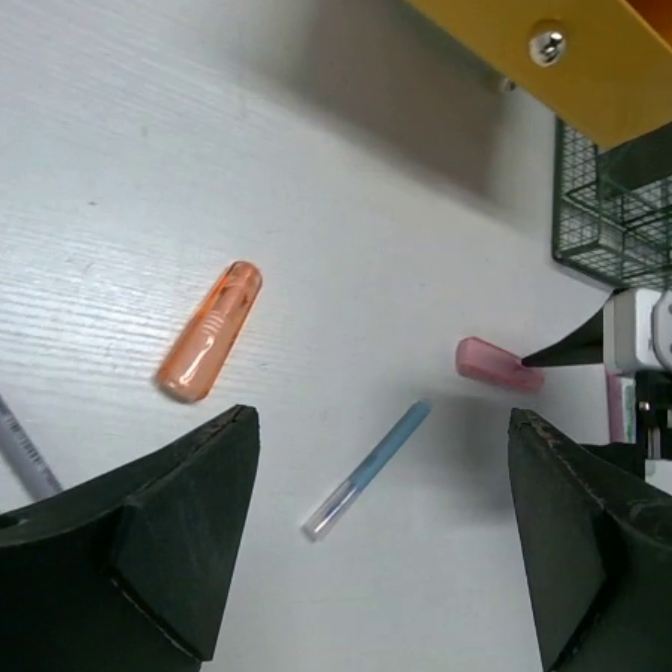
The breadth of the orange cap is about 2.7 cm.
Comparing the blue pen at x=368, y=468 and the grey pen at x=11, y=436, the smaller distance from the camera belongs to the grey pen.
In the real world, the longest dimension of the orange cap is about 8.7 cm.
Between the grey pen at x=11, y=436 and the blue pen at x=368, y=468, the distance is 19.2 cm.
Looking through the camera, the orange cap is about 31.7 cm away.
